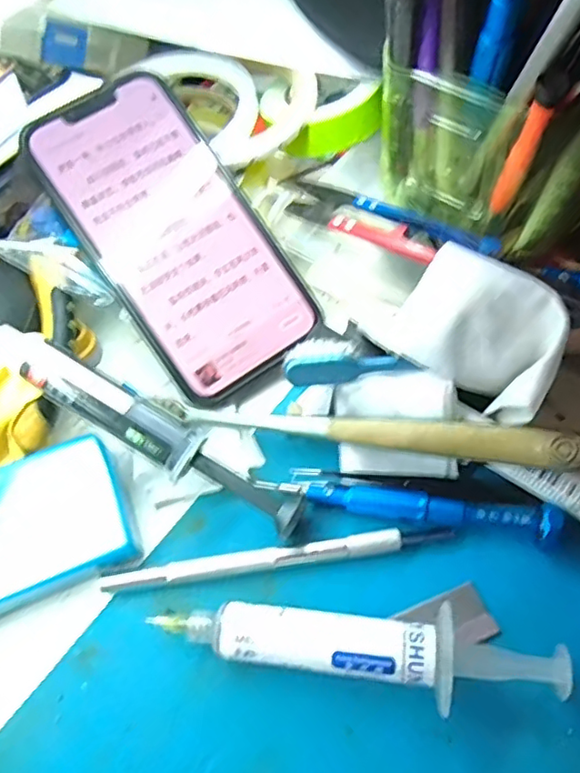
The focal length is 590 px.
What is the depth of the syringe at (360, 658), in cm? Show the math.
Edges: (148, 621), (571, 690)
Physical size across the line of sight ≈ 14.3 cm
Size in pixels = √((571 − 148)² + (690 − 621)²) = 429 px
Distance from the camera = focal length × physical size ÷ size in pixels = 590 × 14.3 ÷ 429 = 19.7 cm
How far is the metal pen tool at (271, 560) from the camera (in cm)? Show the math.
Edges: (100, 585), (403, 539)
Physical size across the line of sight ≈ 11.3 cm
Size in pixels = √((403 − 100)² + (585 − 539)²) = 306 px
Distance from the camera = focal length × physical size ÷ size in pixels = 590 × 11.3 ÷ 306 = 21.8 cm
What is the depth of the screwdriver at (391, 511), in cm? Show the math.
Edges: (257, 486), (564, 521)
Physical size across the line of sight ≈ 11.7 cm
Size in pixels = √((564 − 257)² + (521 − 486)²) = 309 px
Distance from the camera = focal length × physical size ÷ size in pixels = 590 × 11.7 ÷ 309 = 22.3 cm
